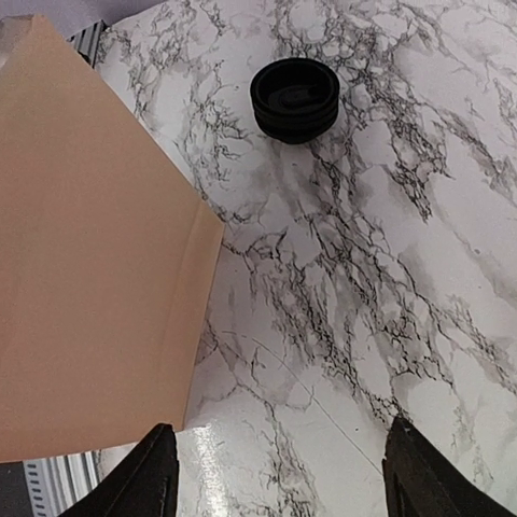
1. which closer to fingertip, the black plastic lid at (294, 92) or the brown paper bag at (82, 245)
The brown paper bag.
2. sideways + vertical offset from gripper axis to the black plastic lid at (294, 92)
0.7 inches to the right, then 3.3 inches up.
